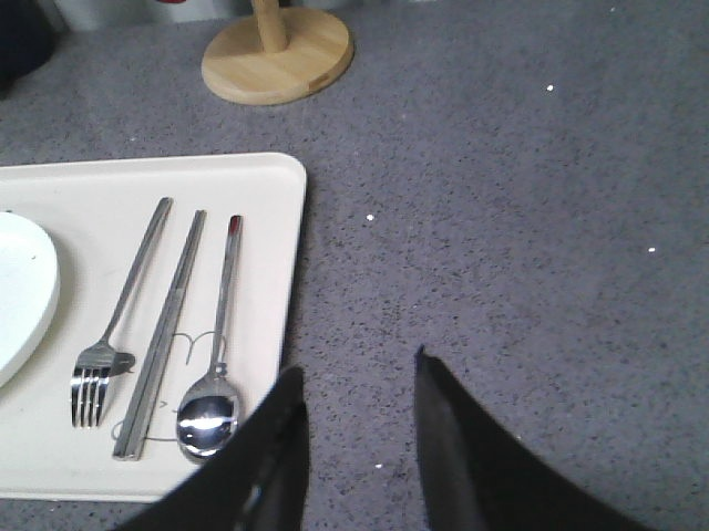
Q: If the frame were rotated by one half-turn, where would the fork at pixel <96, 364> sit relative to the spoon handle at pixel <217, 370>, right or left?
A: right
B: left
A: A
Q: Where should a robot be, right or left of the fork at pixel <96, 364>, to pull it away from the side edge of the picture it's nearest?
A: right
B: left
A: A
